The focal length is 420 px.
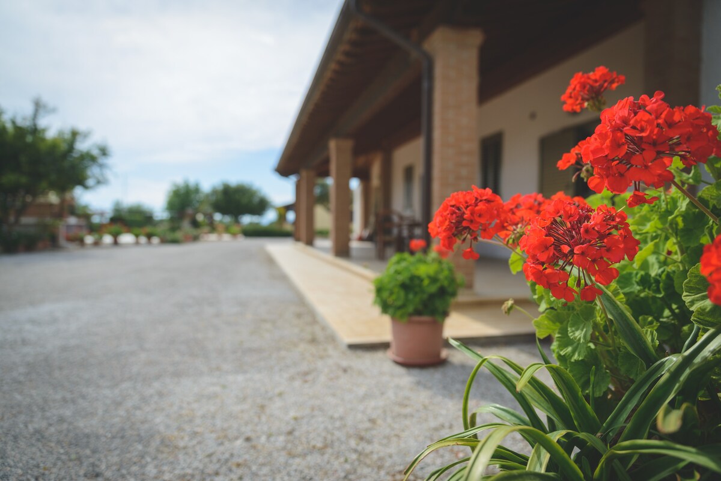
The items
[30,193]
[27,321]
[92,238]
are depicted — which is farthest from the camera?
[92,238]

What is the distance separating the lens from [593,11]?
15.9 ft

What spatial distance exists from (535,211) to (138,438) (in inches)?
77.1

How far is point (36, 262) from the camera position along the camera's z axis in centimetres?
1087

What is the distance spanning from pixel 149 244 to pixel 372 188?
12.8 metres

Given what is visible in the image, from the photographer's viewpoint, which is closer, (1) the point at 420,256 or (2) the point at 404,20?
(1) the point at 420,256

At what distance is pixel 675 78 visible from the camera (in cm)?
352

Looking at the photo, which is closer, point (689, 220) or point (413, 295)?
point (689, 220)

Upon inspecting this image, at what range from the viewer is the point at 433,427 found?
2.01 m

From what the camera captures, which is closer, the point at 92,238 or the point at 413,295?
the point at 413,295

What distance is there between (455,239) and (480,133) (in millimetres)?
7729

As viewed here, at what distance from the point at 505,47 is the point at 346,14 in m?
2.47

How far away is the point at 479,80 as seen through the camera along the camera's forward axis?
7.33 meters

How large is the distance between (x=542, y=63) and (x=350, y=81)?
9.50ft

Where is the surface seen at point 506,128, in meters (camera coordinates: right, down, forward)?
(2.55, -1.95, 7.41)

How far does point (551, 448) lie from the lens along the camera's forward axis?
2.55 ft

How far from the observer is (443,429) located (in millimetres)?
1992

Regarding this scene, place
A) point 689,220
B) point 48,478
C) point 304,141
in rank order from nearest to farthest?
point 689,220
point 48,478
point 304,141

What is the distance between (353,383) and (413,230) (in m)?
5.23

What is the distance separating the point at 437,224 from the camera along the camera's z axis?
1.13 meters

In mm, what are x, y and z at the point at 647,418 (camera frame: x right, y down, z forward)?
(552, 343, 816)

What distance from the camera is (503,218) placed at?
1.18 meters

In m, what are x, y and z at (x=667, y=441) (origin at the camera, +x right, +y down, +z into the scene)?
(0.54, 0.35, 0.74)
